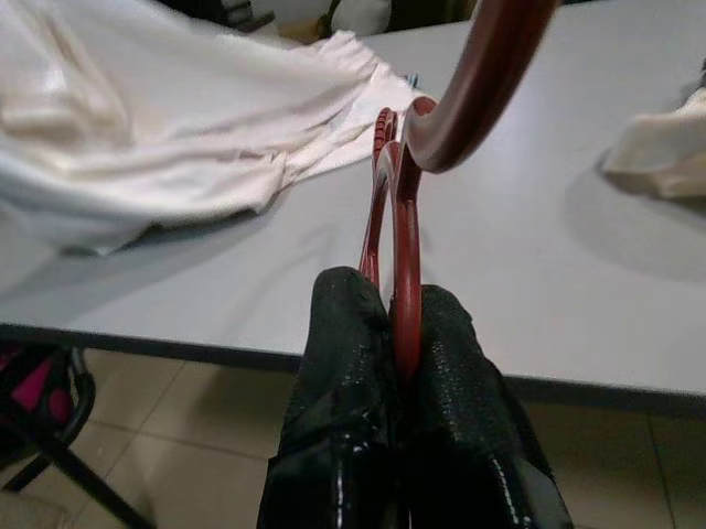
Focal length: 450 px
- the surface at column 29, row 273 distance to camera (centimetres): 33.6
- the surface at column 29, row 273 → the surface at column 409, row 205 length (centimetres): 36.3
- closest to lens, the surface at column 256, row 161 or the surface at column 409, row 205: surface at column 409, row 205
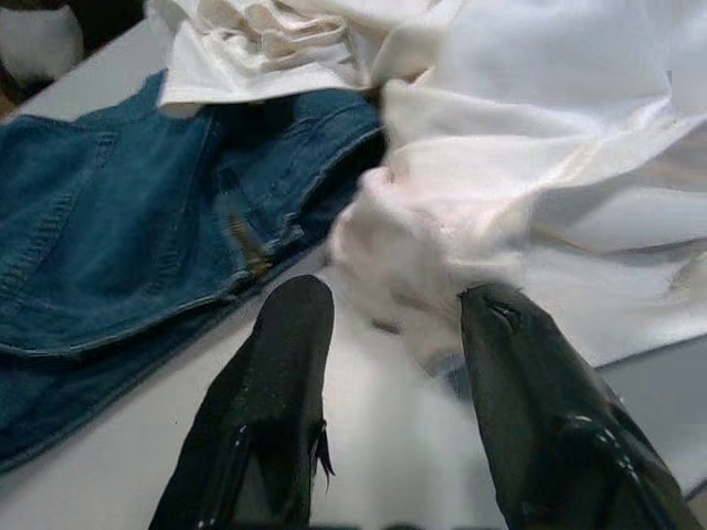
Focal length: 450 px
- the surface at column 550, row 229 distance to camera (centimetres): 11.9
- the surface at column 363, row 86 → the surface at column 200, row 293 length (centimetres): 13.3
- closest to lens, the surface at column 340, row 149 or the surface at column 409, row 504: surface at column 409, row 504
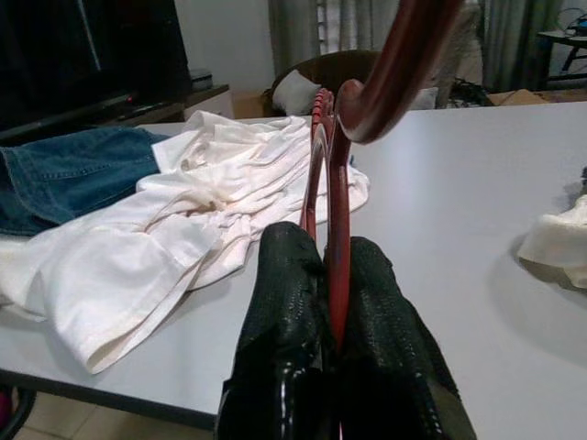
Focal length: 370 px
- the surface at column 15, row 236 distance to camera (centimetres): 43.1
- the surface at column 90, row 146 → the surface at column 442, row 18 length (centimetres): 59.2
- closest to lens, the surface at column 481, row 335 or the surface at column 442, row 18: surface at column 442, row 18
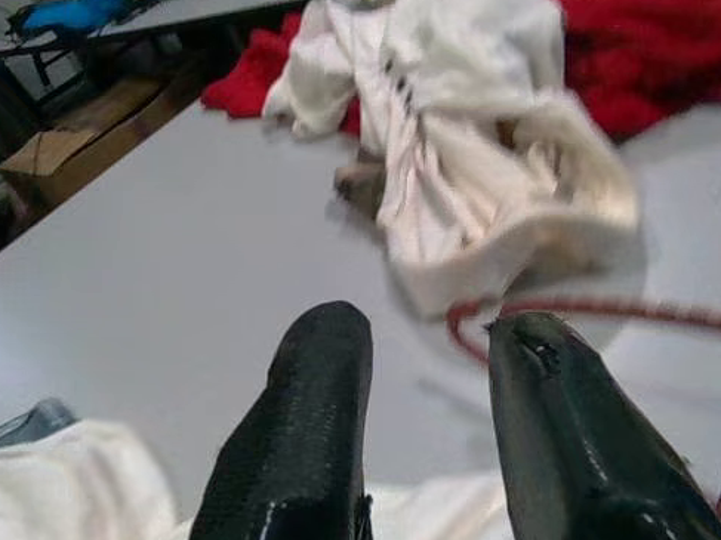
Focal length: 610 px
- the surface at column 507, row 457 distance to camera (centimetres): 8.8
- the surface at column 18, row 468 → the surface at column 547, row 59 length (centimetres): 42.1
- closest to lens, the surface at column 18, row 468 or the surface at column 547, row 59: surface at column 18, row 468
